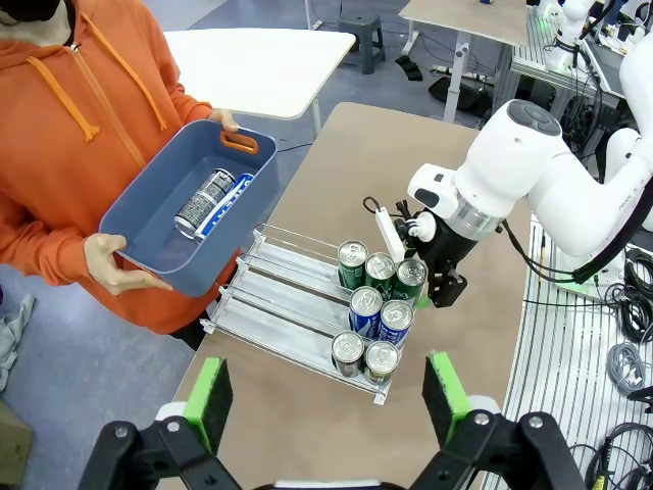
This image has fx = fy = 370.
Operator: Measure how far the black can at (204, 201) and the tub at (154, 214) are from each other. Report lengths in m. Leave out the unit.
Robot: 0.104
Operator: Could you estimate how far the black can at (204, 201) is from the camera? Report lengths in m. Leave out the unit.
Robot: 0.581
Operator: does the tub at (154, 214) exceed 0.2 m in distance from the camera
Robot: yes
